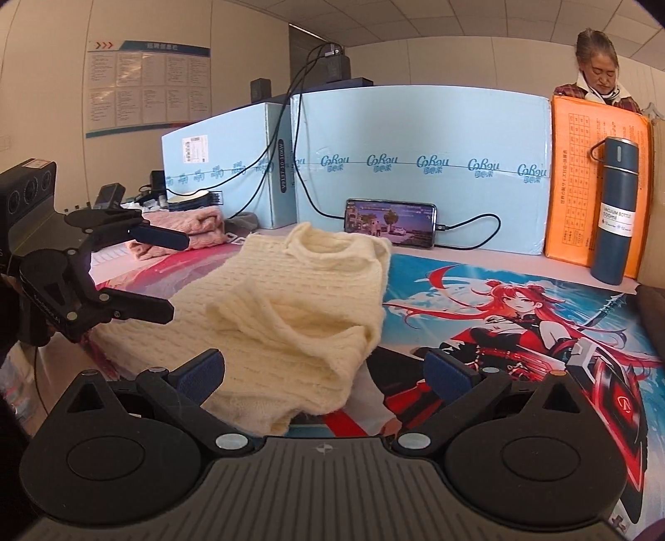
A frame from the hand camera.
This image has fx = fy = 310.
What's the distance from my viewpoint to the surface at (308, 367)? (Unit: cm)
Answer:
20.1
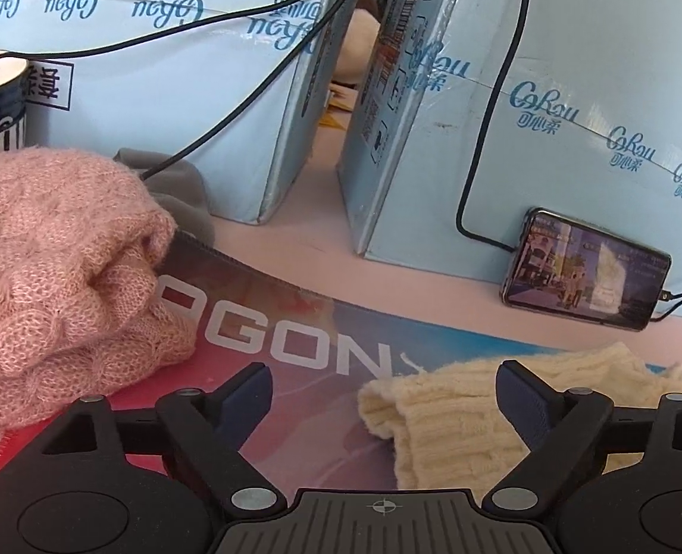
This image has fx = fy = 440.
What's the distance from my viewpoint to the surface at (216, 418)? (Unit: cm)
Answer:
10.5
